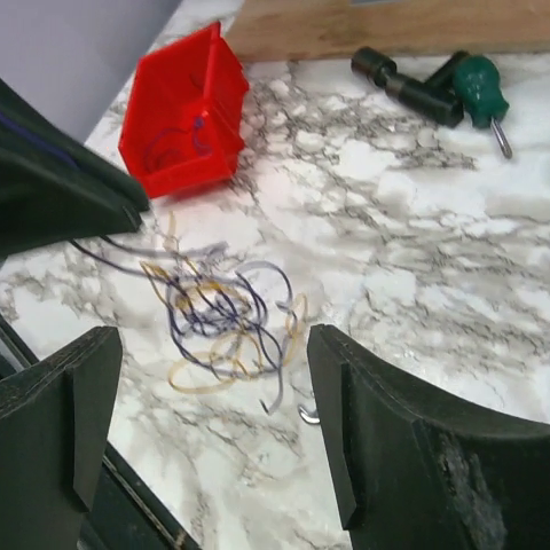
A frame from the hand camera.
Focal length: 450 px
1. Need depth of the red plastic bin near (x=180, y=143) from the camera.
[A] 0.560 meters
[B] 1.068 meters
A
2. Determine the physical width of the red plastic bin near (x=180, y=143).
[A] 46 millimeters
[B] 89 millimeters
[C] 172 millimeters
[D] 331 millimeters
C
